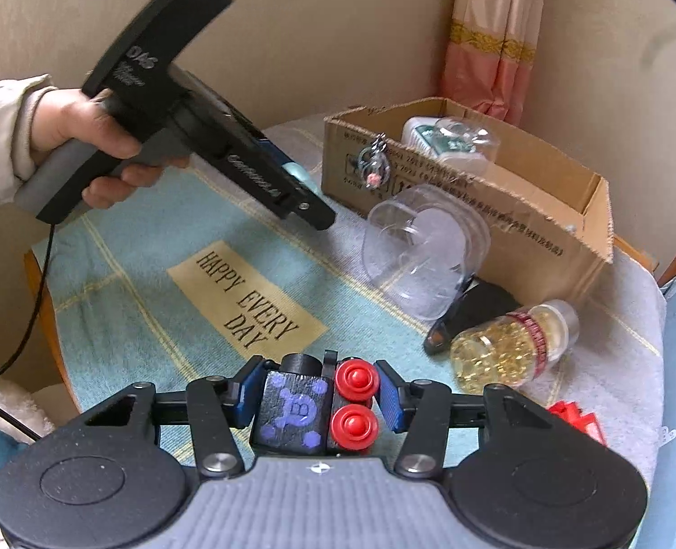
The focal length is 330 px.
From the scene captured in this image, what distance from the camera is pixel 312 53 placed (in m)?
0.48

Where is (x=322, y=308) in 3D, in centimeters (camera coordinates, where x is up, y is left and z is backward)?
(-2.3, 1.0, -22.3)

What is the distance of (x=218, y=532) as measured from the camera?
3.6cm

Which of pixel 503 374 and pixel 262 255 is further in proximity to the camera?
pixel 262 255

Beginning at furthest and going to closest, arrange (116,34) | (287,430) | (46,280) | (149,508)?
1. (116,34)
2. (46,280)
3. (287,430)
4. (149,508)

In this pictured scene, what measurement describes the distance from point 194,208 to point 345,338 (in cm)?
19.0

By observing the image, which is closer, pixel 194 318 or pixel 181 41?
pixel 181 41

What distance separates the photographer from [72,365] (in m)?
0.16

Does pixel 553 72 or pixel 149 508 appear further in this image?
pixel 553 72

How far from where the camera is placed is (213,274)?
235 mm

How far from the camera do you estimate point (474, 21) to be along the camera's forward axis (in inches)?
23.40

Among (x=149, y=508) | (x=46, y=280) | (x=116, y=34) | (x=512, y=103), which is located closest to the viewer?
(x=149, y=508)

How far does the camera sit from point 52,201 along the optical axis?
149mm

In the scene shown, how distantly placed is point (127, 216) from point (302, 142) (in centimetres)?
22.6

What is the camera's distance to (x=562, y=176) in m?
0.35

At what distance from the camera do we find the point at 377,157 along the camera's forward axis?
0.24 metres

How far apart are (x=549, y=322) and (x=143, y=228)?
32.7cm

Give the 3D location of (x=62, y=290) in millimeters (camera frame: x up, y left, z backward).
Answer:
(-11, 220, -202)

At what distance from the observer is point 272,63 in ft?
1.44

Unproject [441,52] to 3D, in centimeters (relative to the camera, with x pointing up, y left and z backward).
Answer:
(62.0, -29.7, -75.9)

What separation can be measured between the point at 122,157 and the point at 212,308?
113 mm

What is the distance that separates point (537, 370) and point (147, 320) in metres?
0.25

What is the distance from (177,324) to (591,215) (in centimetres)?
43.1
